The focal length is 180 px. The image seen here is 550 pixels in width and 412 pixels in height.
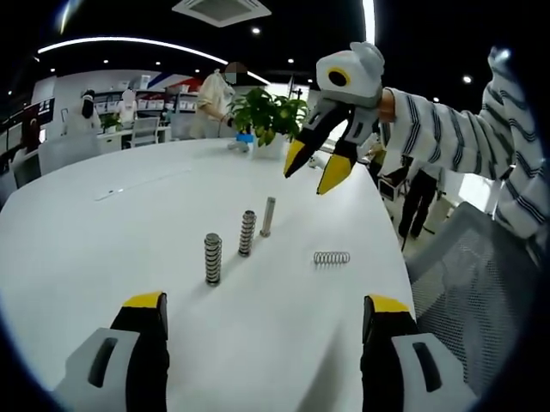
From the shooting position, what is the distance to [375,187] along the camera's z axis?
76.7cm

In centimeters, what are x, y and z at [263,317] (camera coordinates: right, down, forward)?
(-0.7, 9.6, 14.8)

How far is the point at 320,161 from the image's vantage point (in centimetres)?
79.8

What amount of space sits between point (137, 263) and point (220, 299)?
11.0cm

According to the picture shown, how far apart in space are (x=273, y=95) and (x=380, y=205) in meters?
0.633

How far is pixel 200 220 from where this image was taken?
0.272 meters

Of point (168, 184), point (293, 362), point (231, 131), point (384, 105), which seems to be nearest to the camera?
point (293, 362)

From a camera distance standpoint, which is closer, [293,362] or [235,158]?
[293,362]

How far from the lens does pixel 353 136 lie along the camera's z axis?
177 millimetres

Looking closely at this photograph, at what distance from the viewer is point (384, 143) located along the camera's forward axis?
226 millimetres

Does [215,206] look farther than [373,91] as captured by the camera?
Yes

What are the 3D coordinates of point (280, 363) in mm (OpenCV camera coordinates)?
(8, 120, 108)

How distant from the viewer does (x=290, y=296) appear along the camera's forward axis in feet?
0.575

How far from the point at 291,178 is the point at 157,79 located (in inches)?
249.66

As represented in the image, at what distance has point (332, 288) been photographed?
0.629 feet

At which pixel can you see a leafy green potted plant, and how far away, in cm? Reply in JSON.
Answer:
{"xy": [271, 112], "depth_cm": 66.8}

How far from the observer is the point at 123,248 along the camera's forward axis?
0.573 ft

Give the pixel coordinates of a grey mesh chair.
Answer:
(481, 284)

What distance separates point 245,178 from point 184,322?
16.57 inches
